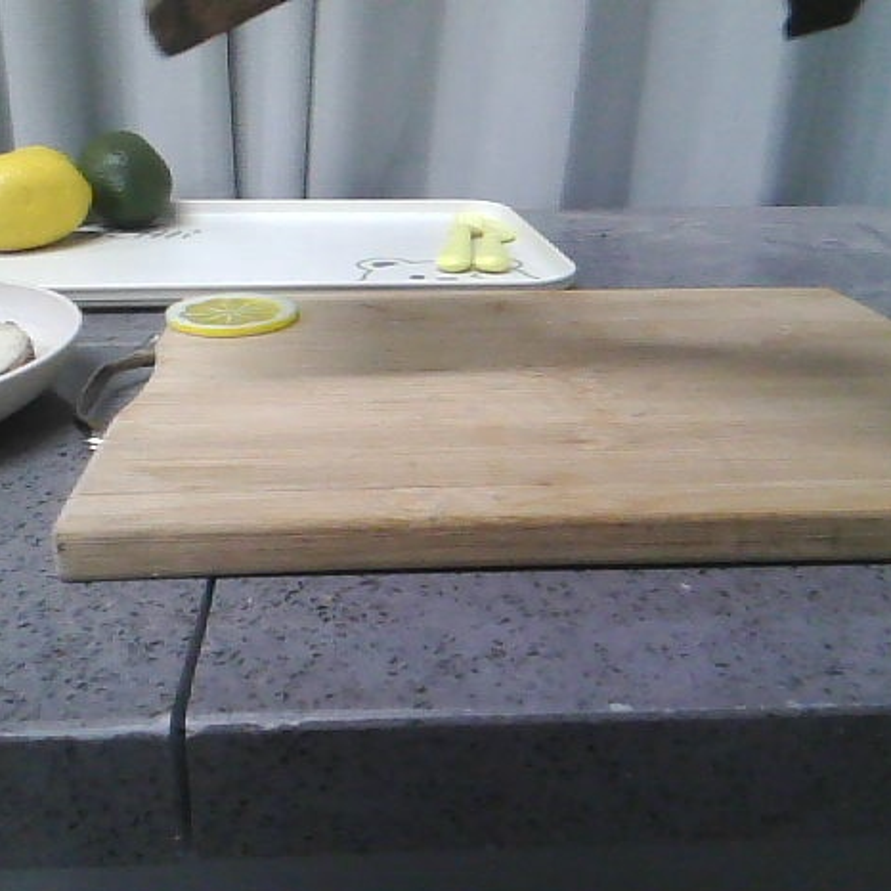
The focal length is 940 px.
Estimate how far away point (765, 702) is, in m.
0.21
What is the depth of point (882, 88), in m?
0.81
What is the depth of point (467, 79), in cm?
81.3
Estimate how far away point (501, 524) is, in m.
0.26
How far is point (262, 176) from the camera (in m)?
0.78
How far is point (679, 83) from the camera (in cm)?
83.0
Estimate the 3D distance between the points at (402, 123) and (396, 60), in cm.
5.2
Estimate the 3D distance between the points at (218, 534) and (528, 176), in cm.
63.6
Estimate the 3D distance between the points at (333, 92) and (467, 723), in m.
0.66
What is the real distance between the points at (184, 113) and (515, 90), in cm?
27.4
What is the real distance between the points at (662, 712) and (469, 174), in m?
0.69
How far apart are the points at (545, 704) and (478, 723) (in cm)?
1.6
